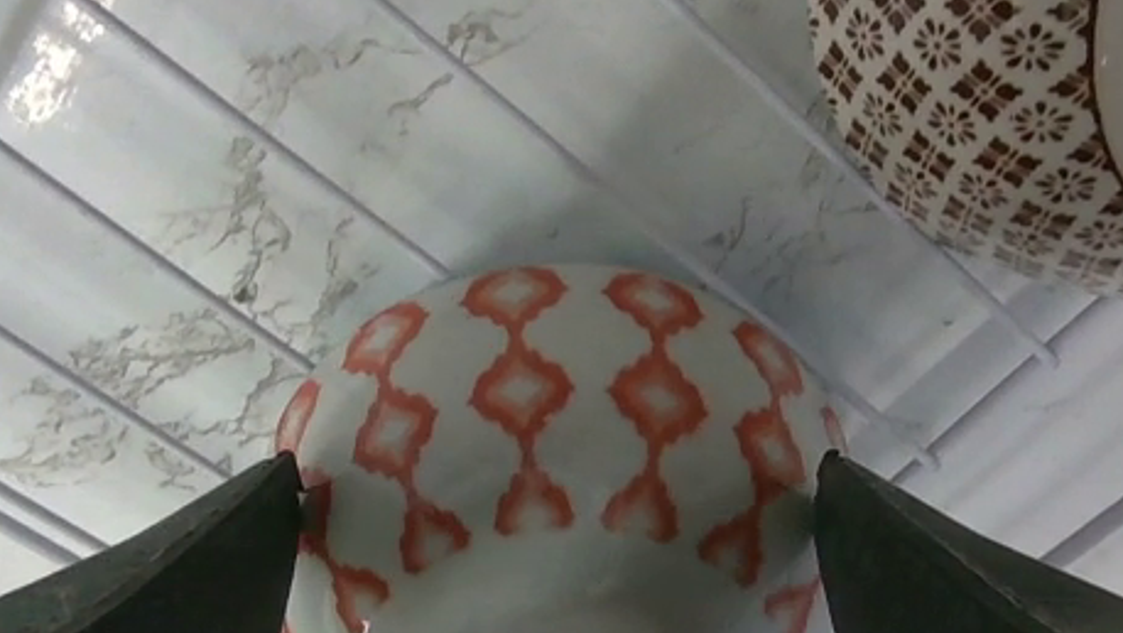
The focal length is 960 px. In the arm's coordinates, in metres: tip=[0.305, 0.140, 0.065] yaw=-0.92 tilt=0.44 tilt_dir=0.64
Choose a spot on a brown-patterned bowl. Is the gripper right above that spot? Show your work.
Brown-patterned bowl: at (991, 6)
Spot straight below the gripper: (554, 484)
Offset right in the image ≈ 0.053 m
Offset up in the image ≈ 0.071 m
Image right, in the arm's axes = (cos(yaw), sin(yaw)) = (cos(-0.92), sin(-0.92)) = (0.606, -0.796)
Image up, in the arm's axes = (-sin(yaw), cos(yaw)) = (0.796, 0.606)
Move = offset right × image right + offset up × image up = 0.053 × (0.606, -0.796) + 0.071 × (0.796, 0.606) = (0.089, 0.001) m
New position = tip + move = (0.305, 0.140) + (0.089, 0.001) = (0.394, 0.141) m
Length of the move = √(0.089² + 0.001²) = 0.089 m
Lined up (within 0.02 m)? 0.089 ≥ 0.02, so no
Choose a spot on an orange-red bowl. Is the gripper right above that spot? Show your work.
Orange-red bowl: at (548, 398)
Spot straight below the gripper: (554, 484)
Offset right in the image ≈ -0.001 m
Offset up in the image ≈ 0.016 m
Image right, in the arm's axes = (cos(yaw), sin(yaw)) = (cos(-0.92), sin(-0.92)) = (0.606, -0.796)
Image up, in the arm's axes = (-sin(yaw), cos(yaw)) = (0.796, 0.606)
Move = offset right × image right + offset up × image up = -0.001 × (0.606, -0.796) + 0.016 × (0.796, 0.606) = (0.012, 0.010) m
New position = tip + move = (0.305, 0.140) + (0.012, 0.010) = (0.317, 0.150) m
Length of the move = √(0.012² + 0.010²) = 0.016 m
Lined up (within 0.02 m)? 0.016 < 0.02, so yes
